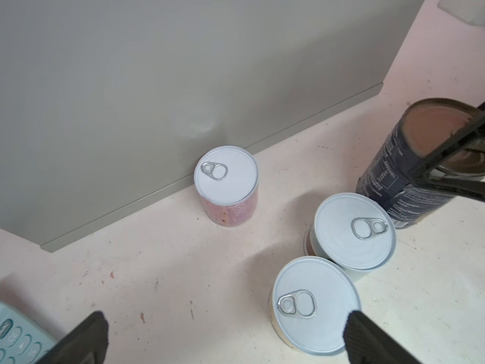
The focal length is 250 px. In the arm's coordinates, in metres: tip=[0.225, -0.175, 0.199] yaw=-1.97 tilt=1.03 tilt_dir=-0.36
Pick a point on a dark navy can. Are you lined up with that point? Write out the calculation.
Dark navy can: pixel (385, 169)
Going straight down, the gripper lands at: (236, 343)
Error right in the picture ≈ 0.147 m
Error up in the picture ≈ 0.128 m
Picture right, in the arm's axes = (cos(yaw), sin(yaw)) = (cos(-1.97), sin(-1.97)) = (-0.389, -0.921)
Picture up, in the arm's axes = (-sin(yaw), cos(yaw)) = (0.921, -0.389)
Move = error right × picture right + error up × picture up = 0.147 × (-0.389, -0.921) + 0.128 × (0.921, -0.389) = (0.061, -0.185) m
New position = tip + move = (0.225, -0.175) + (0.061, -0.185) = (0.286, -0.360) m
Length of the move = √(0.061² + (-0.185)²) = 0.195 m
Lined up (within 0.02 m)? 0.195 ≥ 0.02, so no
